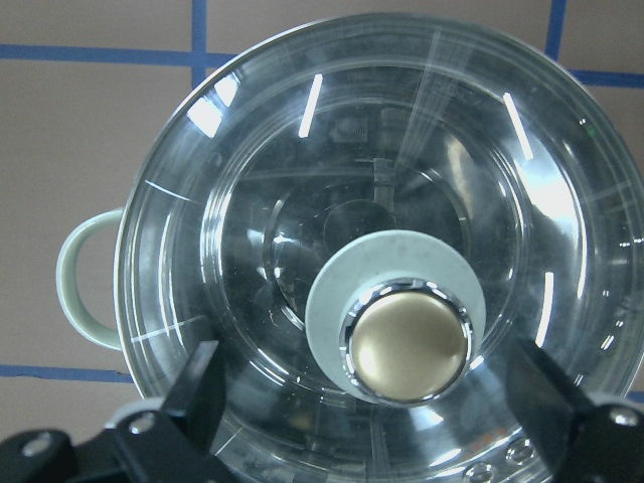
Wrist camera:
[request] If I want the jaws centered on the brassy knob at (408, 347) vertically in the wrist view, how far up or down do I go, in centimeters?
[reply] 0.5 cm up
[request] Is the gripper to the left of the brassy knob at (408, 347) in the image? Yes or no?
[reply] Yes
